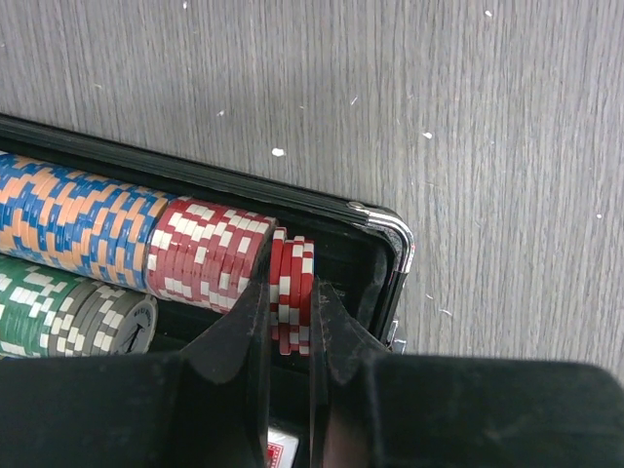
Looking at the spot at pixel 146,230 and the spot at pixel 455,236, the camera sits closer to the spot at pixel 146,230.
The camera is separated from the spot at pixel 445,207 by 18.0 cm.
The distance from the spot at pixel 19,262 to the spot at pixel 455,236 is 18.4 cm.
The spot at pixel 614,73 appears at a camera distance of 16.4 cm.
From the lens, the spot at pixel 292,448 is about 18.2 cm away.
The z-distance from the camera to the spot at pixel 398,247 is 15.0 cm.
